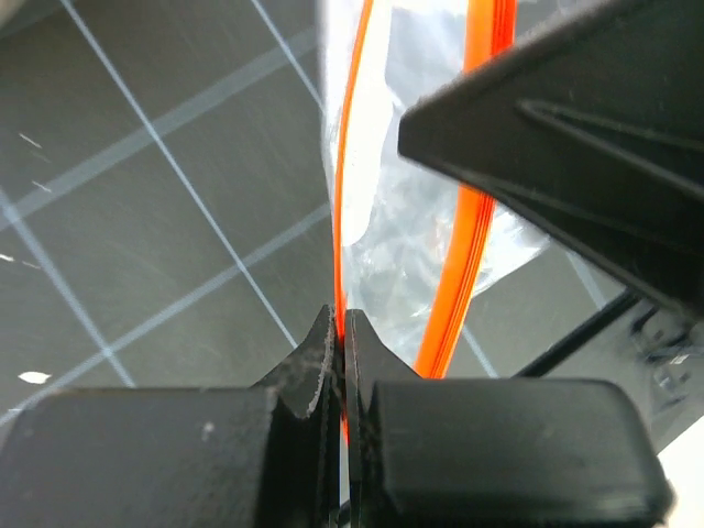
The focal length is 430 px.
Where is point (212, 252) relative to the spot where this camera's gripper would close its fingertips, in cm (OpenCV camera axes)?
(-9.4, -2.8, 14.9)

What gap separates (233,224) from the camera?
0.986ft

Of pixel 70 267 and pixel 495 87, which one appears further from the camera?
pixel 70 267

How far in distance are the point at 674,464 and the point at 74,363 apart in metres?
0.455

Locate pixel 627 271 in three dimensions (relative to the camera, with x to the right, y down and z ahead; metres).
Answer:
(0.055, 0.001, 0.085)

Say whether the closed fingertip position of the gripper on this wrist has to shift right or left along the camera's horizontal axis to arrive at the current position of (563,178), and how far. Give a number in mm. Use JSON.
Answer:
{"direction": "right", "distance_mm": 47}

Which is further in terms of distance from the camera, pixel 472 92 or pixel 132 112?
pixel 132 112

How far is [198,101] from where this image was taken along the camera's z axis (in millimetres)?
299

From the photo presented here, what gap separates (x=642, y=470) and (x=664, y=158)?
65mm

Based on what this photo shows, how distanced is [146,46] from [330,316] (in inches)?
10.56

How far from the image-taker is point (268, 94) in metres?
0.306

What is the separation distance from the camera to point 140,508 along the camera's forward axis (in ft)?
0.094

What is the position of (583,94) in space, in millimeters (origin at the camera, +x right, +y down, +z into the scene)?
(43, -32, 79)

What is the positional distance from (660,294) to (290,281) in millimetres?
245

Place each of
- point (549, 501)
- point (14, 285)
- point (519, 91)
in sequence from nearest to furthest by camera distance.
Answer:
point (549, 501), point (519, 91), point (14, 285)

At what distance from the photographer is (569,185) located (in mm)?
88

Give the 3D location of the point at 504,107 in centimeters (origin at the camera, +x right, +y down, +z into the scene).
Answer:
(3.1, -3.3, 8.9)

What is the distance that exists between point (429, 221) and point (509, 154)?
23.0 cm

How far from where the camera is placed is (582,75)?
7.7 centimetres

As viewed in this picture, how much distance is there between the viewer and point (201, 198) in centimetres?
29.8

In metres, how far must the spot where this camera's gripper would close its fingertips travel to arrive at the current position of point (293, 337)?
0.163

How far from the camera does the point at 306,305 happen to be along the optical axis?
1.005ft

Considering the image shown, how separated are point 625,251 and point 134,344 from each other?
0.293m

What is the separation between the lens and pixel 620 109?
7.7 centimetres

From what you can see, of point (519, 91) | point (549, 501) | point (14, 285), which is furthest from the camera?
point (14, 285)

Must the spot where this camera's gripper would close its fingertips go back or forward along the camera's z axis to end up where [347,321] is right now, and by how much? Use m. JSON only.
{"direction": "back", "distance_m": 0.021}
